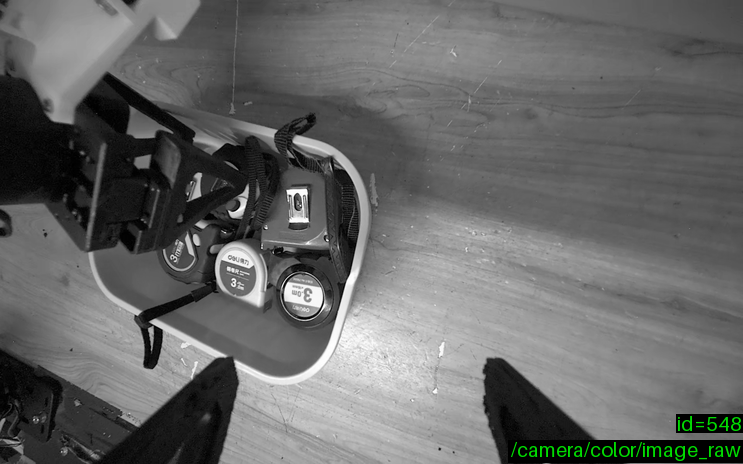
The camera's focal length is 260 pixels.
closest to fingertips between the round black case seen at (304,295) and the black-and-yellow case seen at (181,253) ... The round black case.
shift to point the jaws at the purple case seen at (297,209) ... 5.3cm to the left, 0.8cm up.
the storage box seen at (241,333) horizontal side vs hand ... Left.
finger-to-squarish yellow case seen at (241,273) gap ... 16.9cm.
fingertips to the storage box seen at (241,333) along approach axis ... 9.2cm.
